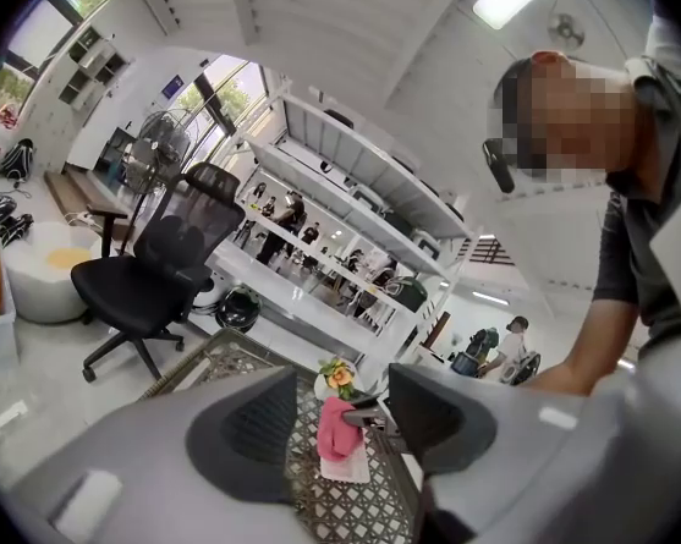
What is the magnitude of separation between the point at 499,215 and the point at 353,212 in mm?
2036

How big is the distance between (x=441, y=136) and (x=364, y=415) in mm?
2483

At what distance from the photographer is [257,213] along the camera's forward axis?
1085 mm

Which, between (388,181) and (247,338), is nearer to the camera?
(247,338)

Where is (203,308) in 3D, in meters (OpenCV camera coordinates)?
(-0.978, 0.255, 1.126)

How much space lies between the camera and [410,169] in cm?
136.7

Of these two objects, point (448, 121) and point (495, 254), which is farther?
point (495, 254)

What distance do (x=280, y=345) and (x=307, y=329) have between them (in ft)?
1.276

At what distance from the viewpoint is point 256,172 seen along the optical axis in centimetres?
155.4

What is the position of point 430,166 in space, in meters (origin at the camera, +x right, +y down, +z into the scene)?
(1.025, -1.214, 1.819)

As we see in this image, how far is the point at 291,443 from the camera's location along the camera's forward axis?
0.301m

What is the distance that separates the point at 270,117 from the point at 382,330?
774.8cm

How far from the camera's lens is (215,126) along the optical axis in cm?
376.8

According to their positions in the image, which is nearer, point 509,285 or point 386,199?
point 386,199

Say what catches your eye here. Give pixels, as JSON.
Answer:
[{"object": "black office chair", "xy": [150, 273]}]

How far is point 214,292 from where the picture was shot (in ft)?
3.980

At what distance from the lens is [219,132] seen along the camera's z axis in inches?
159.99

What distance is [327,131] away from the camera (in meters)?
1.220
